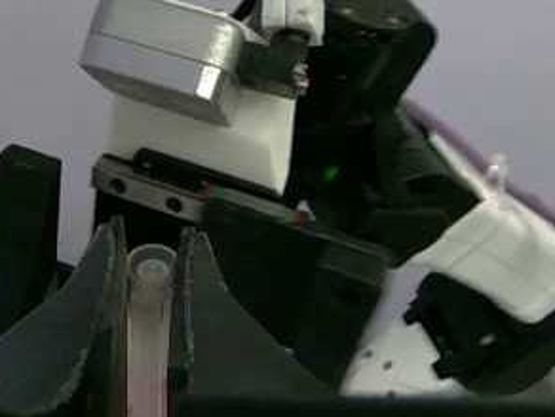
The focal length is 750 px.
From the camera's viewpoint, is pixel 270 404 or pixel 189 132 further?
pixel 189 132

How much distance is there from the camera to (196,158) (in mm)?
238

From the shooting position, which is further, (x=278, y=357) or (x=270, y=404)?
(x=278, y=357)

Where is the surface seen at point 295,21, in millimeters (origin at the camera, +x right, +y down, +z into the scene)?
(6, -62, 248)

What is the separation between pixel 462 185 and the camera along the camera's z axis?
0.372m

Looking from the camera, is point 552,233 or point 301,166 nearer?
point 301,166

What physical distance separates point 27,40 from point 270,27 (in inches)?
22.85

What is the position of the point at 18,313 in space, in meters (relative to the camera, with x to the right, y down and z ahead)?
(-0.085, 0.034, 0.239)

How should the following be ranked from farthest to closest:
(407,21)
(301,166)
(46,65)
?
1. (46,65)
2. (301,166)
3. (407,21)

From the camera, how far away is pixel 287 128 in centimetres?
23.0

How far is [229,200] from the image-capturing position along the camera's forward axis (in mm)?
235

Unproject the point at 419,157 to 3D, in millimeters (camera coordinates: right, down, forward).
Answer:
(64, -24, 351)

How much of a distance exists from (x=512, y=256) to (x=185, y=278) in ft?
1.229

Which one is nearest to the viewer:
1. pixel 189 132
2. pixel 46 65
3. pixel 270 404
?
pixel 270 404

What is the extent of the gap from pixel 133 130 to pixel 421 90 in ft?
1.931

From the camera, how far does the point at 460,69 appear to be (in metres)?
0.779

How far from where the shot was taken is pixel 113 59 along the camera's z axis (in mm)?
203

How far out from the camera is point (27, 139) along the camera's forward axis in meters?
0.810

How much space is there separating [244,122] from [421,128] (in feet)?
0.626

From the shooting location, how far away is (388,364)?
0.589 meters

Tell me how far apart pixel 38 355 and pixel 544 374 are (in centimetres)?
52.1

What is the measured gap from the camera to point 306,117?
0.293 meters
